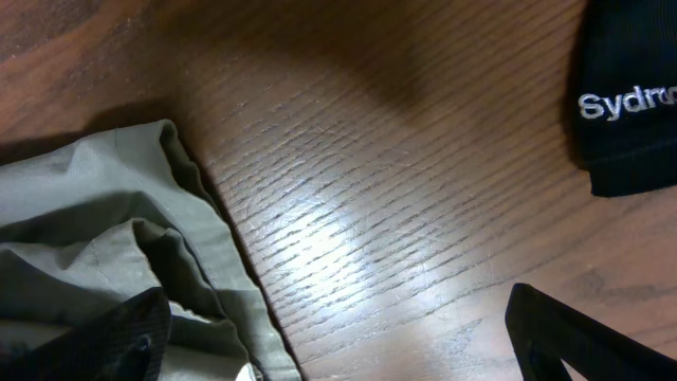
> What distance separates the grey garment at <113, 229> from the camera? No need to be exact.
128 millimeters
> What's the left-right separation from the fingertips to the black garment at <626, 86>? No need to be exact.
101 millimeters to the right
> Could you tell me the side and height adjustment to line the gripper up with the grey garment at <113, 229>? No need to be exact.
83 millimeters to the left / 4 millimeters up
> In the camera's picture, would you move the gripper up or down to point at the black garment at <626, 86>?
up
> What's the camera depth reading for the black garment at <626, 86>? No need to be exact.
118 millimeters
